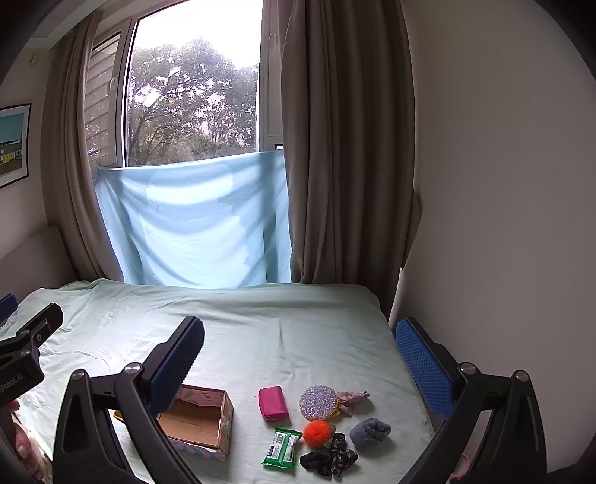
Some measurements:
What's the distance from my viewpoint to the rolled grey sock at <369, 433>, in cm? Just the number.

37.1

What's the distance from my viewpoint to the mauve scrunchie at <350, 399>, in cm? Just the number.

48.3

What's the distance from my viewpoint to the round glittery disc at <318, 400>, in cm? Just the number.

50.0

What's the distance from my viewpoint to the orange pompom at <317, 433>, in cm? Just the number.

39.8

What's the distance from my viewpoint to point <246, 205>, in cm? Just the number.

106.7

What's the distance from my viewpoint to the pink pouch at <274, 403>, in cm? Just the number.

49.2

